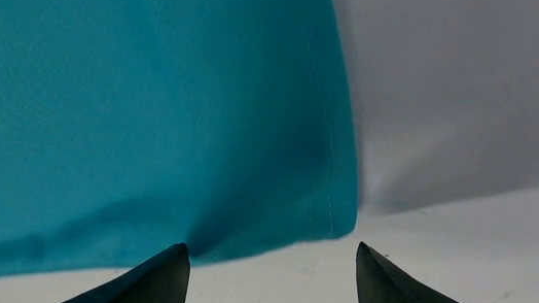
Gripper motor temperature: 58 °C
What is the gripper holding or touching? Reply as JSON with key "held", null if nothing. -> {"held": null}
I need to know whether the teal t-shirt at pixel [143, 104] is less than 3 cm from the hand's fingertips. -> nope
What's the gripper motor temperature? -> The gripper motor temperature is 58 °C.
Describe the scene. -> A piece of teal fabric with a stitched hem lies on a pale surface, with its rounded corner near the middle of the view. Two dark gripper fingertips show at the bottom edge, and soft shadows fall across the fabric and the surface.
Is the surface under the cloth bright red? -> No, the surface is a pale, whitish grey.
